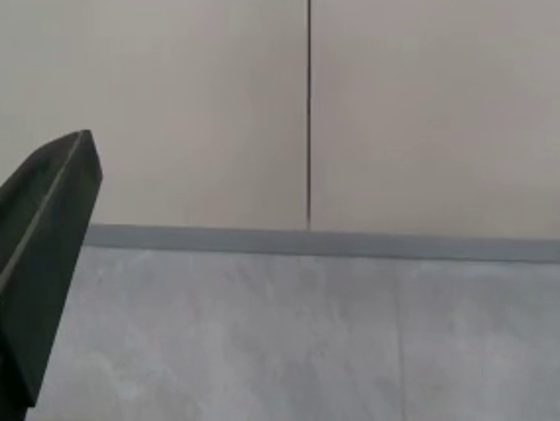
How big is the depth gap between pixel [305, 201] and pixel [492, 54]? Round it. About 7 inches.
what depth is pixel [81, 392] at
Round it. About 32 inches.
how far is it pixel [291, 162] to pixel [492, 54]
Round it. About 10 inches.
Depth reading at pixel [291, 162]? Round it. About 29 inches.
